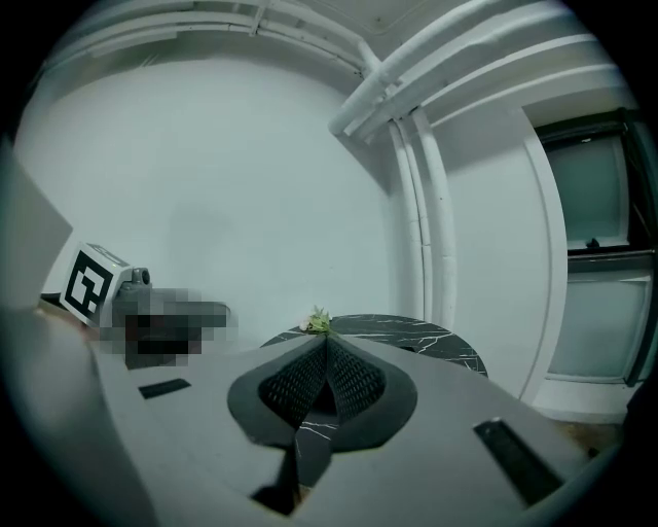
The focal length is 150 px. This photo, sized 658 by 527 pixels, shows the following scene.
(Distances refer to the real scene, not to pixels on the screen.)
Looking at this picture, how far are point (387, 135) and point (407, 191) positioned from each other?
61.4cm

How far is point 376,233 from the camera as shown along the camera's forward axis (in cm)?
110.0

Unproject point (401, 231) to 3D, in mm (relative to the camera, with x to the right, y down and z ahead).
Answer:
(548, -230, 1114)

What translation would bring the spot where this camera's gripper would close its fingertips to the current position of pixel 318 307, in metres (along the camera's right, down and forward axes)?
(-0.056, 0.199, 0.724)

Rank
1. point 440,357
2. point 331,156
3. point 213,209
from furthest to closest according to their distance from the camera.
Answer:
point 331,156, point 213,209, point 440,357

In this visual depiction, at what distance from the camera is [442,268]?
72.3 cm

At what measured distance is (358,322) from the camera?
762 millimetres

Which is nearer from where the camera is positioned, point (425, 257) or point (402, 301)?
point (425, 257)

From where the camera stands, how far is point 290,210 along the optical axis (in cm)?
77.8

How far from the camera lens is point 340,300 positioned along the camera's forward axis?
3.022 feet

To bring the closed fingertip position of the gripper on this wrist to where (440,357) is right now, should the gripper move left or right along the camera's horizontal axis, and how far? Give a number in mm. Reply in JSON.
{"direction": "right", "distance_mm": 352}

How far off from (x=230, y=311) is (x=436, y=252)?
107.2 centimetres

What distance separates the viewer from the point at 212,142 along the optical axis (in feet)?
1.79

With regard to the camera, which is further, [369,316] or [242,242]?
[369,316]

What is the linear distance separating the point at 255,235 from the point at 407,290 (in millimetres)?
1074

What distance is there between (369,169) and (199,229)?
118.7cm

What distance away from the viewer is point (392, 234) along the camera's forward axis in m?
1.18

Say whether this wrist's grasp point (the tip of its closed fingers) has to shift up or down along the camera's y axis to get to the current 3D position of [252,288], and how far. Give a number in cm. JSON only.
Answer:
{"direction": "down", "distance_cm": 7.4}

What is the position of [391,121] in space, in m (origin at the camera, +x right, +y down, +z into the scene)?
(0.421, -0.954, 0.811)

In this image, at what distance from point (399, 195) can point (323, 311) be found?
1.02m

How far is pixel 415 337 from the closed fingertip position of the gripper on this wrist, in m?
0.60

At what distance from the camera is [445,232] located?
68.4 centimetres

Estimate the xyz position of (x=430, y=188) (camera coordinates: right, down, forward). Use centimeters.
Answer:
(57.4, -41.3, 75.0)

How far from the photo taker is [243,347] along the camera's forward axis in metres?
0.62

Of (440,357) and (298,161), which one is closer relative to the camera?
(440,357)

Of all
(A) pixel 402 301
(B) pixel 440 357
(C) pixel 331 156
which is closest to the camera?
(B) pixel 440 357

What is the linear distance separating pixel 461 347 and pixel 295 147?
123.3 centimetres
